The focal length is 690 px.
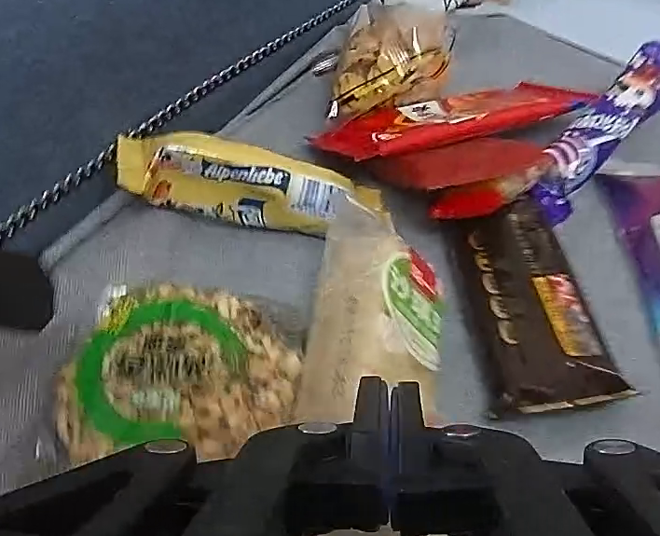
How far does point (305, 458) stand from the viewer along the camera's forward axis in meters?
0.10

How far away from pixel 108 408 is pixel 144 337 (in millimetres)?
27

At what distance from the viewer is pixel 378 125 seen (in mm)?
325

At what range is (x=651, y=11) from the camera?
455 mm

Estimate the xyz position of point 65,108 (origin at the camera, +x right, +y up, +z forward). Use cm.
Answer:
(-10.4, 6.0, 25.2)

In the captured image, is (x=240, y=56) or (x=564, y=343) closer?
(x=564, y=343)

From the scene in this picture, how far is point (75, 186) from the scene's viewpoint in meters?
0.27

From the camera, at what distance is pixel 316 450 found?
0.334 feet

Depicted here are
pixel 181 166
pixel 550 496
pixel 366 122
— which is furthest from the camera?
pixel 366 122

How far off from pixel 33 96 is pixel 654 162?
0.32 m

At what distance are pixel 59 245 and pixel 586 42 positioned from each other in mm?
388

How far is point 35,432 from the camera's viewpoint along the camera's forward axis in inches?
9.35

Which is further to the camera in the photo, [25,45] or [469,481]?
[25,45]

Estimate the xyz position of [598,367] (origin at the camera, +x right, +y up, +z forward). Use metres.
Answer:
(0.100, -0.038, 0.246)

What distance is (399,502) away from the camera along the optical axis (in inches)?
3.69

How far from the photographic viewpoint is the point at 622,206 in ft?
1.08

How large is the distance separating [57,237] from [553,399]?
20.5 cm
